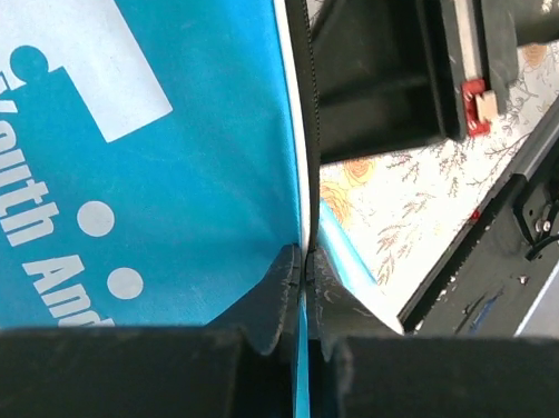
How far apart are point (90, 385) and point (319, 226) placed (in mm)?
110

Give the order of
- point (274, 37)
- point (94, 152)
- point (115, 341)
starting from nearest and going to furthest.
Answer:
point (115, 341), point (274, 37), point (94, 152)

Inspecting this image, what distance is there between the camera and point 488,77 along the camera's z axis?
0.449 feet

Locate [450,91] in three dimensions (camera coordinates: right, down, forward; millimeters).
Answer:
(58, -40, 141)

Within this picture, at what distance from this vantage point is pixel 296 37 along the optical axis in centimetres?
11.6

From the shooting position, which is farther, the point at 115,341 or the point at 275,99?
the point at 275,99

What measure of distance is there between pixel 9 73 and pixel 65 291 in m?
0.076

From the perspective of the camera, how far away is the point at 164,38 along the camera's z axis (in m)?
0.126

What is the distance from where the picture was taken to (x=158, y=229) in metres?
0.149

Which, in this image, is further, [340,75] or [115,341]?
[340,75]

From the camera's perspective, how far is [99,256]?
15.5 centimetres

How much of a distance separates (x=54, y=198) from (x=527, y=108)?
38.0 cm

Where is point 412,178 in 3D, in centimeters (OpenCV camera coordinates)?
(9.7, -2.2, 30.9)

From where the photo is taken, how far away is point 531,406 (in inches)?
1.16

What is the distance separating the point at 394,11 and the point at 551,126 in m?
0.333

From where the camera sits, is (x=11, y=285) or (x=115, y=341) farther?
(x=11, y=285)

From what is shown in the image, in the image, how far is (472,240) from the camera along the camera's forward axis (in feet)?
1.176

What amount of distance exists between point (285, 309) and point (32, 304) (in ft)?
0.387

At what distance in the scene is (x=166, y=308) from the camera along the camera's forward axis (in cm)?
16.0

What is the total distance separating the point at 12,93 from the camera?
139 mm

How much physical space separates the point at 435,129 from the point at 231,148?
73 mm

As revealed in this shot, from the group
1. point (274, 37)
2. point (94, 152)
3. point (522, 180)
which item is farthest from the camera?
point (522, 180)

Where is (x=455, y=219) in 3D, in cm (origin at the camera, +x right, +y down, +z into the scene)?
(14.2, 0.8, 34.0)
